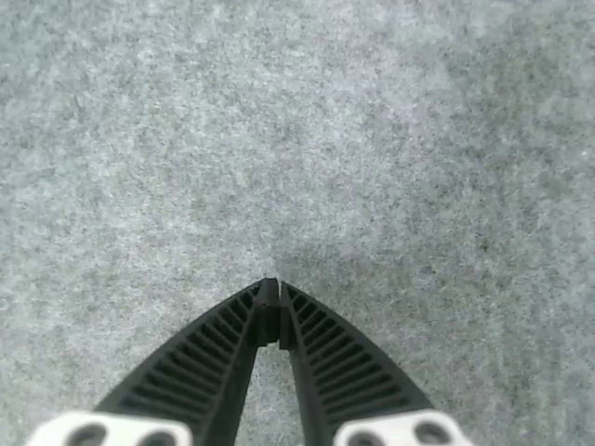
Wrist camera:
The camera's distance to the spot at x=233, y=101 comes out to 14.7 cm.
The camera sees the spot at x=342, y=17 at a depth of 15.0 cm.
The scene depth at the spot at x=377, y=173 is 14.4 cm.
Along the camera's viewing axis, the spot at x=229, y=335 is 10.4 cm out.
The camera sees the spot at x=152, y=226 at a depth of 14.3 cm.
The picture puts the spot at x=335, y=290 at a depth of 14.0 cm.
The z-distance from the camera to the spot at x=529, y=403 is 13.5 cm.
